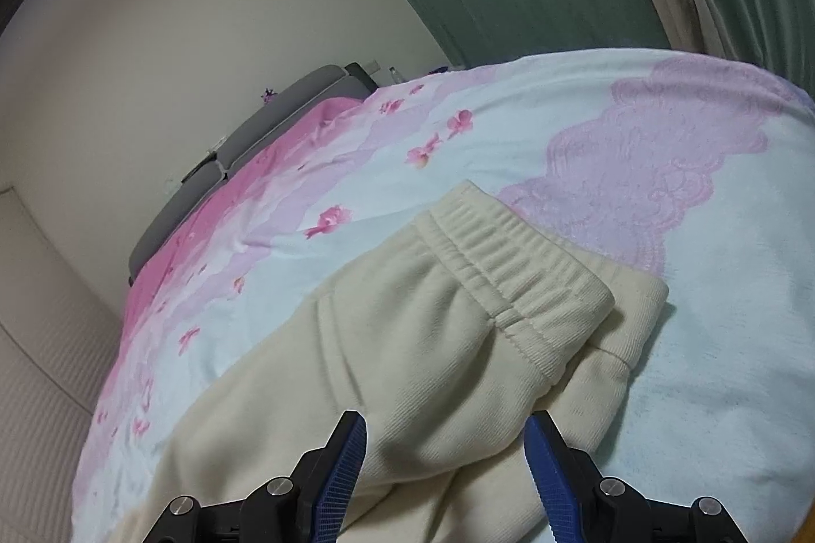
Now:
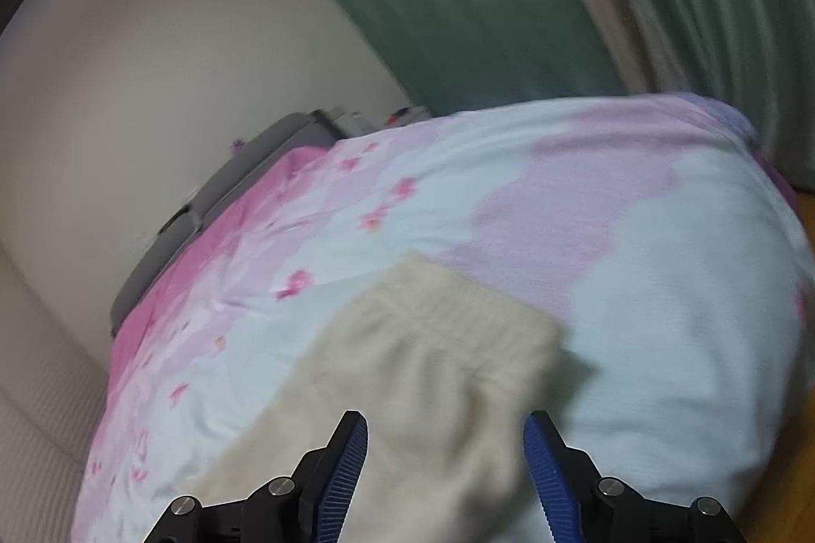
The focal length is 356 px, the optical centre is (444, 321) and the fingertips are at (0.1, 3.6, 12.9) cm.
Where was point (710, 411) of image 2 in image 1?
[811, 390]
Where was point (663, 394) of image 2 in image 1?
[771, 365]
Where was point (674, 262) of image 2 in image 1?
[774, 222]
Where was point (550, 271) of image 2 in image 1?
[638, 214]
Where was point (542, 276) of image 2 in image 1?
[632, 218]
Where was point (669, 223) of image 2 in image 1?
[766, 182]
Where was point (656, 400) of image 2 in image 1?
[763, 369]
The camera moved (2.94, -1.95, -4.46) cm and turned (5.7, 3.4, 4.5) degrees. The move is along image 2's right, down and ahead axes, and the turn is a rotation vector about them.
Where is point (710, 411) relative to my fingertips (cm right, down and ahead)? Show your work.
Same point in image 1: (811, 390)
Lens distortion: too large to triangulate
Depth by eye ≈ 14.7 cm
Right of the camera ≈ 14.3 cm
Down from the camera ≈ 4.8 cm
Offset = (right, down, depth) − fingertips = (14.3, 4.8, 14.7) − (0.1, 3.6, 12.9) = (14.2, 1.2, 1.8) cm
Between the fingers? no
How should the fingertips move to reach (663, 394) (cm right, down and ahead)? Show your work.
Same point in image 1: (771, 365)
Lens distortion: too large to triangulate
Depth by eye ≈ 16.2 cm
Right of the camera ≈ 11.8 cm
Down from the camera ≈ 3.9 cm
Offset = (right, down, depth) − fingertips = (11.8, 3.9, 16.2) − (0.1, 3.6, 12.9) = (11.7, 0.3, 3.3) cm
Between the fingers? no
